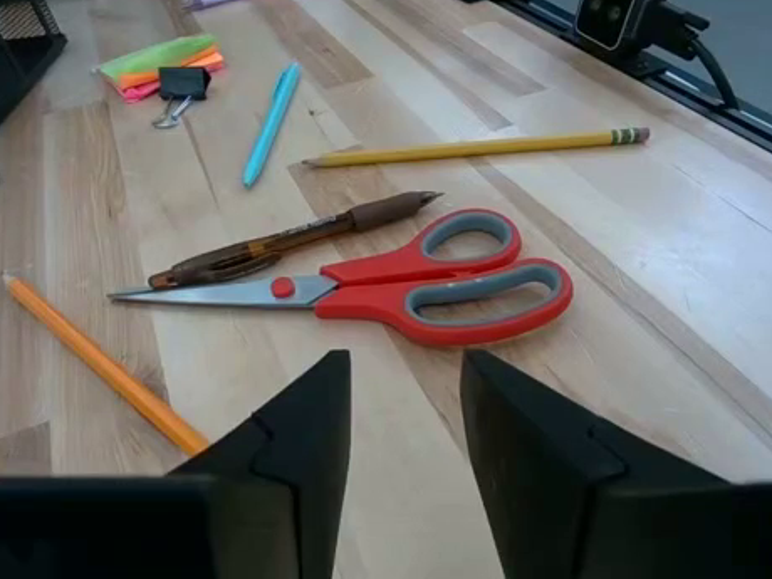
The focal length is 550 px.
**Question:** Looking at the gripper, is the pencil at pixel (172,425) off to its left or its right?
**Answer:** left

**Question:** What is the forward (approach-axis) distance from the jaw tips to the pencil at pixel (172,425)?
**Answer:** around 6.8 cm

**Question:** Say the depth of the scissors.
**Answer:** around 22.9 cm

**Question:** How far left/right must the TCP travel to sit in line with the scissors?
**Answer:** left: 0.3 cm

